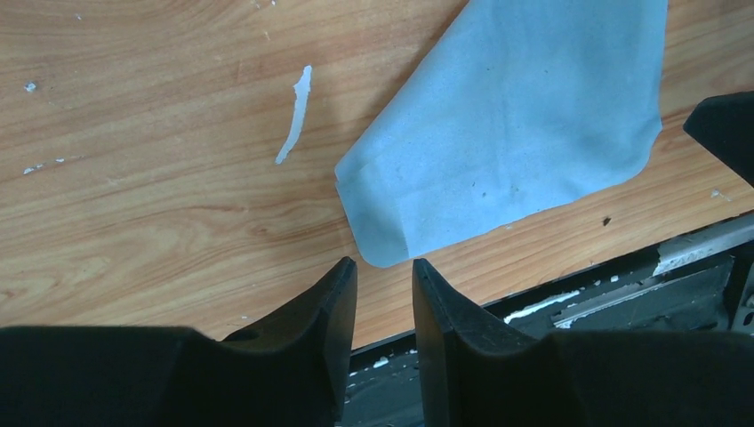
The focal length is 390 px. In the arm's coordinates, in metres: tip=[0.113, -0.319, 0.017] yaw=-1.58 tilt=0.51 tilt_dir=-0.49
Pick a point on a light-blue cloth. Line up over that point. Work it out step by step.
Light-blue cloth: pixel (517, 126)
Going straight down, the gripper lands at: (376, 253)
Gap right in the image: about 0.054 m
Gap up in the image: about 0.050 m
Image right, in the arm's axes = (cos(yaw), sin(yaw)) = (cos(-1.58), sin(-1.58)) = (-0.009, -1.000)
Image up, in the arm's axes = (-sin(yaw), cos(yaw)) = (1.000, -0.009)
Move = gap right * image right + gap up * image up = 0.054 * (-0.009, -1.000) + 0.050 * (1.000, -0.009) = (0.050, -0.054) m
Target = tip + move = (0.113, -0.319) + (0.050, -0.054) = (0.163, -0.373) m
Length of the move = sqrt(0.050^2 + (-0.054)^2) = 0.074 m
Lined up before moving (within 0.02 m)? 0.074 >= 0.02, so no
